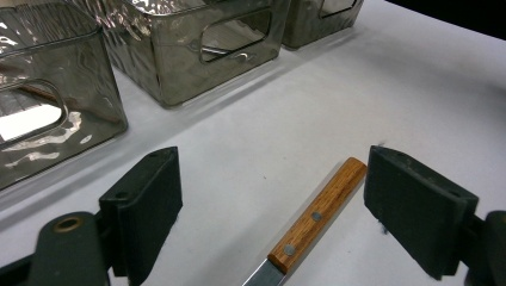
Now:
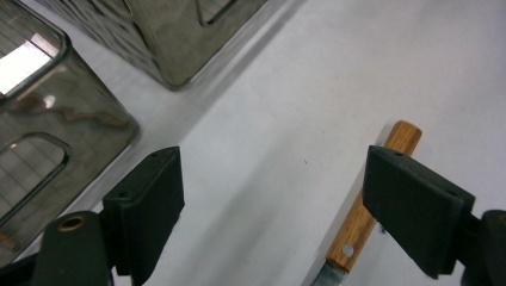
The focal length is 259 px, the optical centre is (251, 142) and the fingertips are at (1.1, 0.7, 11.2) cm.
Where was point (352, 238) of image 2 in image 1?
[295, 240]
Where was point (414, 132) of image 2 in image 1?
[361, 166]
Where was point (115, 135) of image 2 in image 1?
[104, 127]
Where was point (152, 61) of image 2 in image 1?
[155, 77]
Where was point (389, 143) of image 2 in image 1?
[339, 171]
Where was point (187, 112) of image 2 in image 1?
[173, 125]
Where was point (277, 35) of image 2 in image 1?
[260, 88]
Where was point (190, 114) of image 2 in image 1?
[174, 127]
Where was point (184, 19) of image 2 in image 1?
[187, 52]
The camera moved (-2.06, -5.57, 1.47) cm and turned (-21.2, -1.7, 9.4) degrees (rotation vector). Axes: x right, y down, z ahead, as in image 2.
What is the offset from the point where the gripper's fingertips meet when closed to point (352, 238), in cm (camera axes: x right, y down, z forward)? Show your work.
Same point in image 1: (295, 240)
Lens distortion: small
With the camera's turn undone = (295, 240) rotated by (21.2, 1.7, -9.4) degrees = (307, 132)
Shift in y = 132 - 238 = -106 px
Pixels from centre = 132 - 142 = -10 px
Depth = (focal length × move down - pixels from centre × move ahead) / shift = (259 × (-5.57) - (-10) × 1.47) / (-106) = (-1442.63 - (-14.7)) / (-106) = -1427.93 / (-106) = 13.5 cm
Right of the camera = (x - centre x) × depth / focal length = (352 - 251) × 13.5 / 259 = 5.3 cm
Down from the camera = (y - centre y) × depth / focal length = (238 - 142) × 13.5 / 259 = 5.0 cm
From the fingertips = (right, down, depth) - fingertips = (5.3, 5.0, 13.5) - (1.1, 0.7, 11.2) = (4.2, 4.3, 2.3) cm
Is that point where the fingertips would close? no
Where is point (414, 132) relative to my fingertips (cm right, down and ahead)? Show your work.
Same point in image 1: (361, 166)
Lens distortion: small
With the camera's turn undone = (361, 166) rotated by (21.2, 1.7, -9.4) degrees = (370, 48)
Shift in y = 48 - 132 = -84 px
Pixels from centre = 48 - 142 = -94 px
Depth = (focal length × move down - pixels from centre × move ahead) / shift = (259 × (-5.57) - (-94) × 1.47) / (-84) = (-1442.63 - (-138.18)) / (-84) = -1304.45 / (-84) = 15.5 cm
Right of the camera = (x - centre x) × depth / focal length = (414 - 251) × 15.5 / 259 = 9.8 cm
Down from the camera = (y - centre y) × depth / focal length = (132 - 142) × 15.5 / 259 = -0.6 cm
From the fingertips = (right, down, depth) - fingertips = (9.8, -0.6, 15.5) - (1.1, 0.7, 11.2) = (8.7, -1.3, 4.3) cm
Is that point where the fingertips would close? no
